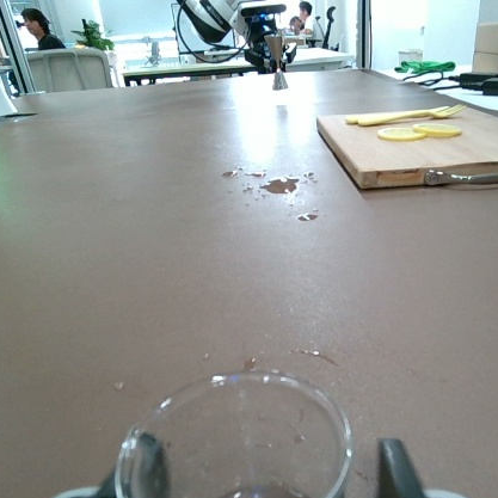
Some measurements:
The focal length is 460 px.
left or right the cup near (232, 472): left
